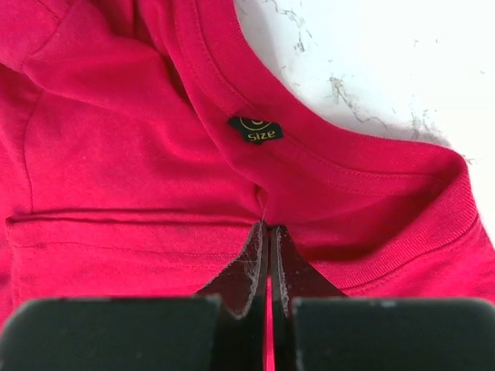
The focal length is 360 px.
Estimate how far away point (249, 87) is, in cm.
13.8
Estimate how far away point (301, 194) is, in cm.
14.7
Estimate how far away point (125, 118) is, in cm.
15.3
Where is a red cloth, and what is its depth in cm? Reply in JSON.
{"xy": [126, 190], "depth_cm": 16.7}
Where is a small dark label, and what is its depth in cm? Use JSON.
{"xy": [255, 131], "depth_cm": 14.2}
